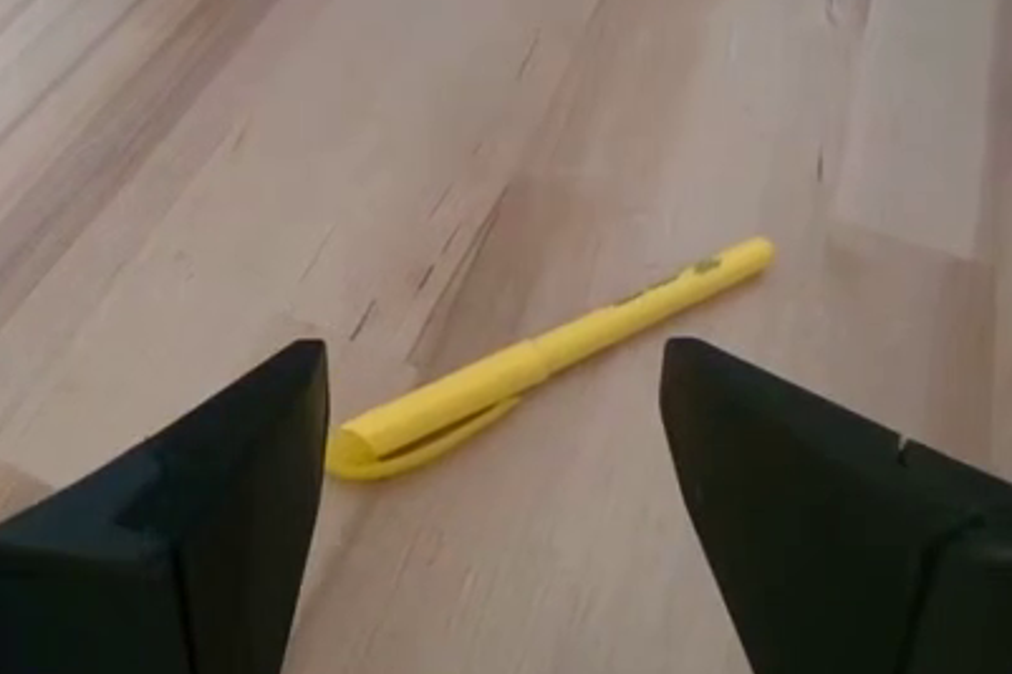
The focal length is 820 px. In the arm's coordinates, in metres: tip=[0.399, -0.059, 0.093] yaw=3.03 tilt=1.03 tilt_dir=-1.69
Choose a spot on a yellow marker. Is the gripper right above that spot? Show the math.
Yellow marker: at (548, 364)
Where the gripper would land: (468, 593)
Offset right in the image ≈ 0.022 m
Offset up in the image ≈ 0.055 m
Image right, in the arm's axes = (cos(yaw), sin(yaw)) = (cos(3.03), sin(3.03)) = (-0.994, 0.111)
Image up, in the arm's axes = (-sin(yaw), cos(yaw)) = (-0.111, -0.994)
Move = offset right × image right + offset up × image up = 0.022 × (-0.994, 0.111) + 0.055 × (-0.111, -0.994) = (-0.028, -0.052) m
Target = tip + move = (0.399, -0.059) + (-0.028, -0.052) = (0.371, -0.111) m
Length of the move = √((-0.028)² + (-0.052)²) = 0.059 m
Lined up (within 0.02 m)? 0.059 ≥ 0.02, so no
